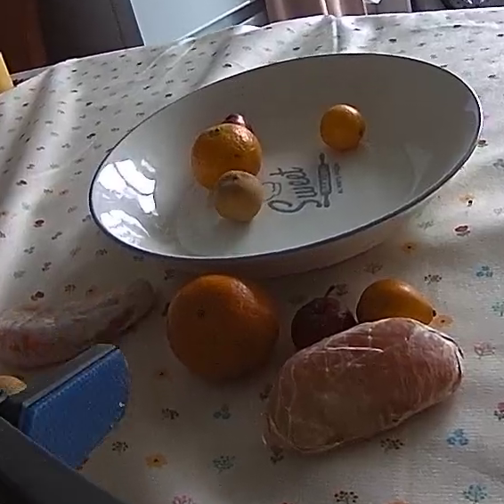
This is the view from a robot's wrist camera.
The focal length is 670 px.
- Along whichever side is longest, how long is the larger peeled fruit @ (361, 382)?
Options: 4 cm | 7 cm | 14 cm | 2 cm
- 7 cm
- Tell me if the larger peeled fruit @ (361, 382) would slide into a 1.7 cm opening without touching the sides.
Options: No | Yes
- No
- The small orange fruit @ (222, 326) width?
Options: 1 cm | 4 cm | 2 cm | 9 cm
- 4 cm
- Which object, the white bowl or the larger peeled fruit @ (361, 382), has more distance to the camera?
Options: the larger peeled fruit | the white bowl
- the white bowl
